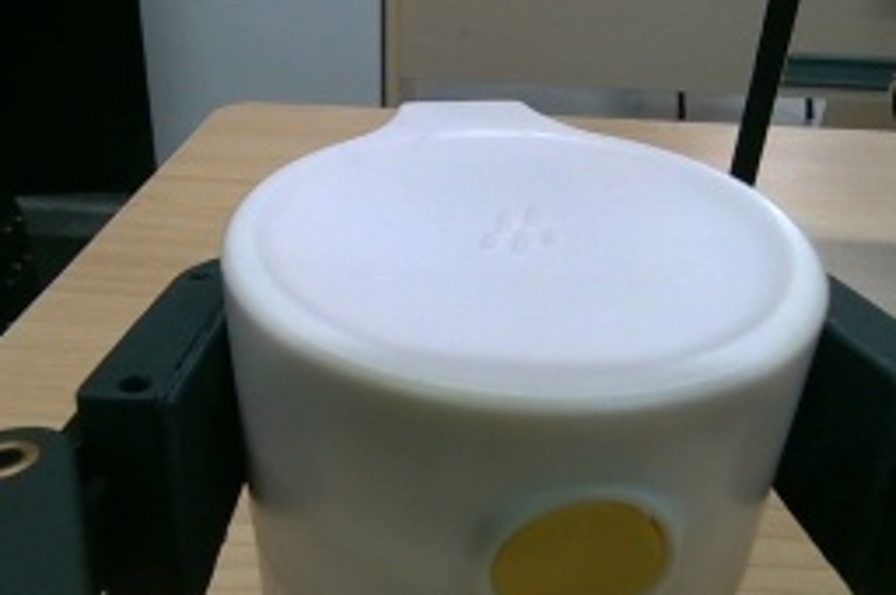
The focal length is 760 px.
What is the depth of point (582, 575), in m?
0.067
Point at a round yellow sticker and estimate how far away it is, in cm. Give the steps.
Position in the image: (579, 561)
Edges: (495, 561), (666, 561)
Size in pixels = 666 − 495 = 171 px
Real size ≈ 1.6 cm
Distance = focal length × real size ÷ size in pixels = 760 × 1.6 ÷ 171 = 7.1 cm
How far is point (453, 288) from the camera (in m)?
0.069
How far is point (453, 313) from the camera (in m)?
0.066
